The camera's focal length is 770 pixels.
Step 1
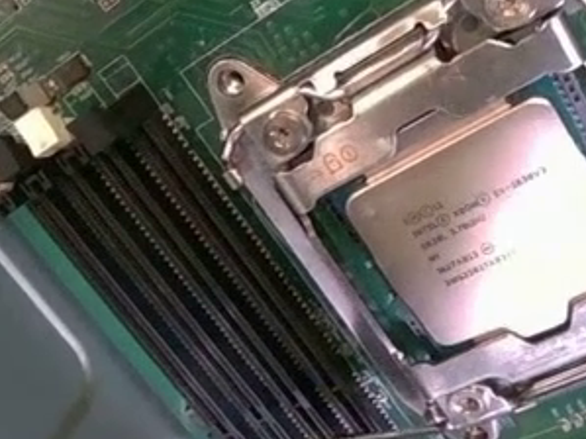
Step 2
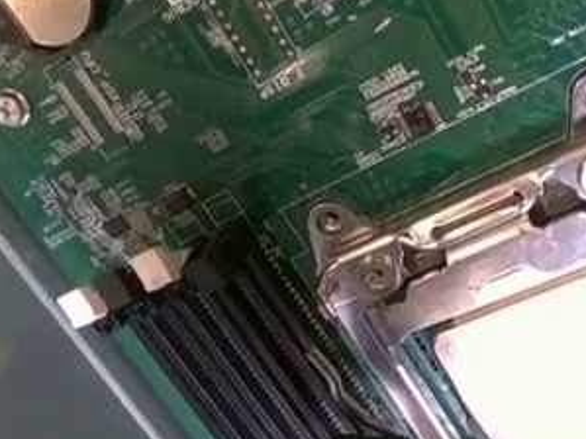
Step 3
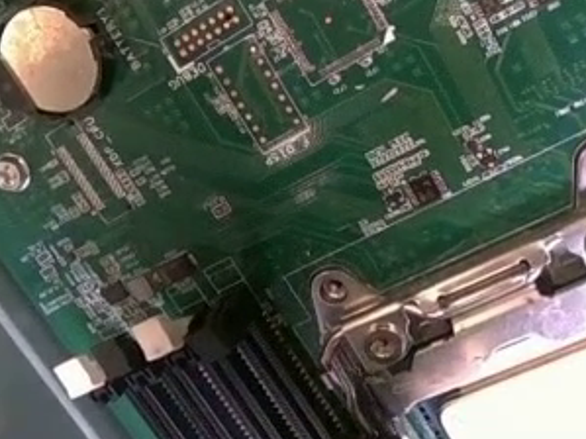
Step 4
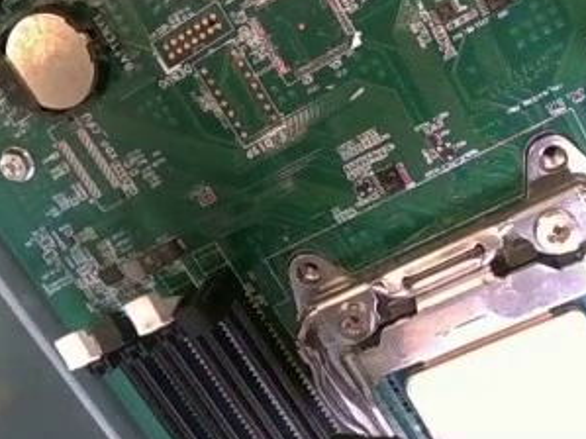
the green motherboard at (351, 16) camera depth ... 5.8 inches
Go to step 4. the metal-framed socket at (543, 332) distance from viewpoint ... 6.1 inches
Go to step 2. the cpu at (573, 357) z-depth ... 5.9 inches
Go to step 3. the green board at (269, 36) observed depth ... 5.5 inches
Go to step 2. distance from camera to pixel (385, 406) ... 6.9 inches
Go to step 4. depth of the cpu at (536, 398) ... 6.4 inches
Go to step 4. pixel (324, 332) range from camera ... 6.8 inches
